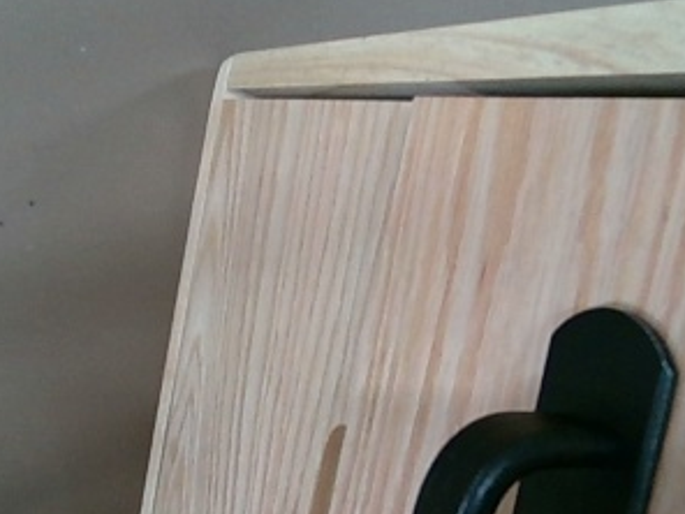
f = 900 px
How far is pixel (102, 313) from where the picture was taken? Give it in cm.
36.1
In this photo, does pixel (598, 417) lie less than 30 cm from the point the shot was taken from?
yes
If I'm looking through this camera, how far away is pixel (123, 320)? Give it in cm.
36.6
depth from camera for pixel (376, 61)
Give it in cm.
25.6
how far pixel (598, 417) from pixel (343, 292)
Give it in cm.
10.7
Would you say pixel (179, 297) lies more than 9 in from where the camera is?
yes
